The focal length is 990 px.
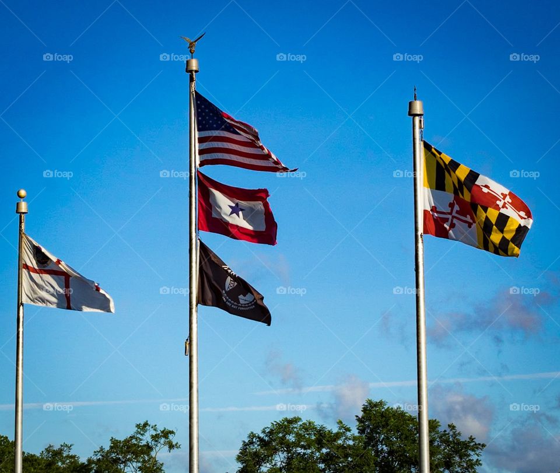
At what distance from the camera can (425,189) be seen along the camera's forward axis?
24266 mm

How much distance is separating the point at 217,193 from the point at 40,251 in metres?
7.33

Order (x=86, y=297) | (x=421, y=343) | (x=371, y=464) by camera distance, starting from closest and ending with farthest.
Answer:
(x=421, y=343)
(x=86, y=297)
(x=371, y=464)

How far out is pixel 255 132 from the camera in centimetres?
2486

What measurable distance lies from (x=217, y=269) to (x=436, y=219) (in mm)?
5474

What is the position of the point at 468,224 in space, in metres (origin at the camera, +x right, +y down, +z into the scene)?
(4.60, -0.28, 24.16)

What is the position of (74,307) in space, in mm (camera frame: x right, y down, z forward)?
(-5808, 1999, 28078)

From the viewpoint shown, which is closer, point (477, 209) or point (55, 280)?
point (477, 209)

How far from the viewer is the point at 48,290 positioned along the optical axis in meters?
29.0

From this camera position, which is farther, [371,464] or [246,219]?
[371,464]

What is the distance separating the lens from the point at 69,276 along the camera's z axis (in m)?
28.4

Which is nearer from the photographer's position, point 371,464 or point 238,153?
point 238,153

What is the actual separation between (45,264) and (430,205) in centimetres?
1173

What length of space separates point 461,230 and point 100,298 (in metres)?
10.3

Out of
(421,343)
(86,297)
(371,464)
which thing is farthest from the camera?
(371,464)

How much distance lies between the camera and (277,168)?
2477cm

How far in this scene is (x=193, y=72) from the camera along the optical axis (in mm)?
25156

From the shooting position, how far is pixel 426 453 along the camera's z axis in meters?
22.9

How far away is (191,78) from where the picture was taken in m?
25.3

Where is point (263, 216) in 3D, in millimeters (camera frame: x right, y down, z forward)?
(-398, -492, 24594)

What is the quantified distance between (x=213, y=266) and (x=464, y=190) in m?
6.42

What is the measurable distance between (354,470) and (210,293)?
192 feet

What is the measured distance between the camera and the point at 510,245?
24.0 metres
